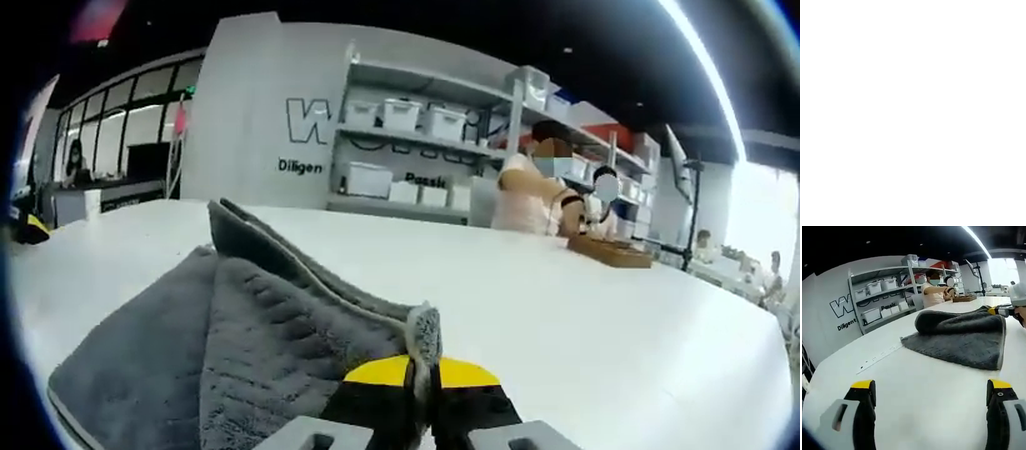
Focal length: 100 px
What's the as-the-crow-flies distance from the spot at 889,310 to the seated person @ 935,291 (meters)? Number only. 1.28
What's the as-the-crow-flies distance from the spot at 910,255 to the spot at 992,321 (meters)? Number only. 2.96
What's the as-the-crow-flies distance from the spot at 926,400 to the spot at 956,281 (meters)? Number only. 4.98
